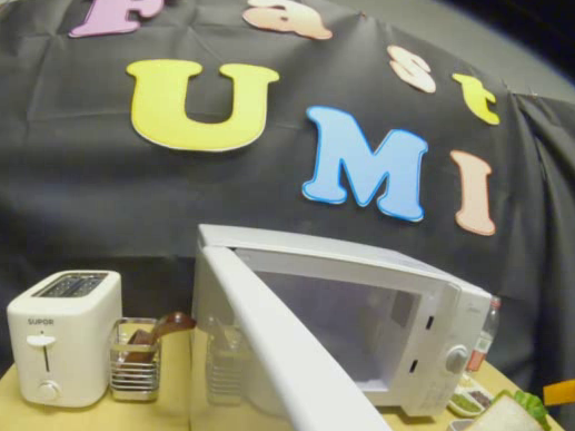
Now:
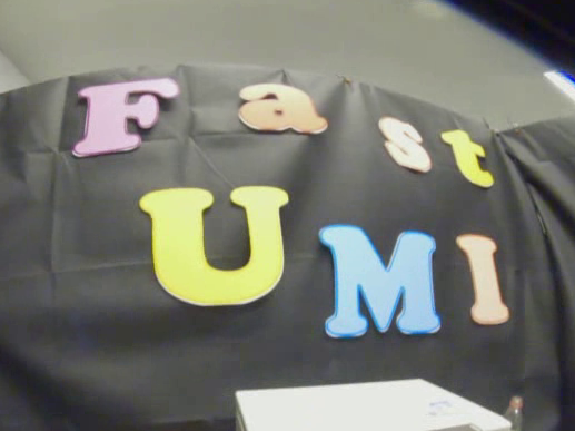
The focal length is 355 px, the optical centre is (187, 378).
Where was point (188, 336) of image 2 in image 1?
[157, 179]
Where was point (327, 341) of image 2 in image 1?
[302, 202]
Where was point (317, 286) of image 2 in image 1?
[299, 154]
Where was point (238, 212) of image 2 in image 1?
[226, 81]
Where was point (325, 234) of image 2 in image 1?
[313, 111]
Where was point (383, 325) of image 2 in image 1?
[362, 200]
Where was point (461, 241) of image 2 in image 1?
[455, 154]
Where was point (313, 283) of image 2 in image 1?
[294, 150]
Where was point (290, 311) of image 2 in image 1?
[267, 171]
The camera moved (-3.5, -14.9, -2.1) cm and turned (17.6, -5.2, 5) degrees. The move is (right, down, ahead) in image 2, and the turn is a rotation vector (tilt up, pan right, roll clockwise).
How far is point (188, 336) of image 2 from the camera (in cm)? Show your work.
In image 1: (157, 179)
Lens distortion: too large to triangulate
Depth by eye ≈ 78.4 cm
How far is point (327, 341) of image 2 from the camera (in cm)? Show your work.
In image 1: (302, 202)
Lens distortion: too large to triangulate
Depth by eye ≈ 81.5 cm
